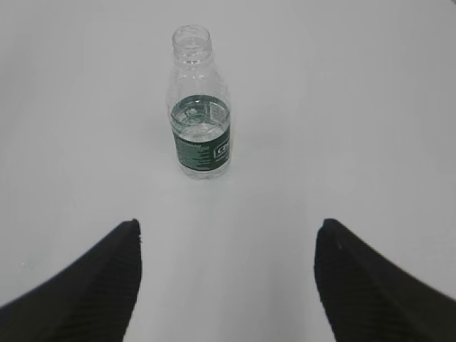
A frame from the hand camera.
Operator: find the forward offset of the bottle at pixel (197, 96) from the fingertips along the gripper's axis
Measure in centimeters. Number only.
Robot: 19.3
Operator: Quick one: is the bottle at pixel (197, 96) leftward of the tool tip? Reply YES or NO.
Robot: YES
